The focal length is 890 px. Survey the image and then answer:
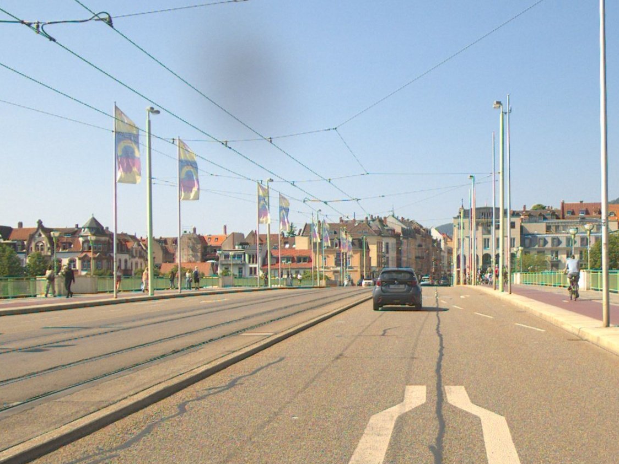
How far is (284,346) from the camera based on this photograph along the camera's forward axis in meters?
17.3

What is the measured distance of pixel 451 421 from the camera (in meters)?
8.78

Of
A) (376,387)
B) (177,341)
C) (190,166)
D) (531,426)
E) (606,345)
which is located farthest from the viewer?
(190,166)

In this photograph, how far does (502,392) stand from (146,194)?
1785 inches

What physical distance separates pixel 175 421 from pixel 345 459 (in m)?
2.45

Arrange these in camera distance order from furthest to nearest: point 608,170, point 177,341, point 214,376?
point 608,170, point 177,341, point 214,376

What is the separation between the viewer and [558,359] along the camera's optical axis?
14728mm

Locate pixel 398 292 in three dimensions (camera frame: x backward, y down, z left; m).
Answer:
(-30.73, 2.00, -3.07)

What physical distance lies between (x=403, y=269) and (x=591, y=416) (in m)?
22.3

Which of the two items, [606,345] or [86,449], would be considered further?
[606,345]

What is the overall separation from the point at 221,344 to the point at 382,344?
322 cm

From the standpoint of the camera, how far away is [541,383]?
38.2ft

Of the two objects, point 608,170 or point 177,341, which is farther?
point 608,170

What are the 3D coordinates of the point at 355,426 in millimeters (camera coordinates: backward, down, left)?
(-8620, 1809, -451)

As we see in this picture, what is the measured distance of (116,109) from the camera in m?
48.9

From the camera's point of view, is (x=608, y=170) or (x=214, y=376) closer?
(x=214, y=376)

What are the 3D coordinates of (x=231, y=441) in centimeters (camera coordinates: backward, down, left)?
(-799, 178, 69)

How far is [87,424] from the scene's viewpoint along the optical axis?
857 cm

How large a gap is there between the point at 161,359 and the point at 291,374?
2926mm

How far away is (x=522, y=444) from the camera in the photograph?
7.62 metres

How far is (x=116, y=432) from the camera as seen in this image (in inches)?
334

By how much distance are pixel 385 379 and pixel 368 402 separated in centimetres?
212

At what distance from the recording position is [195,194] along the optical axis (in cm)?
6064
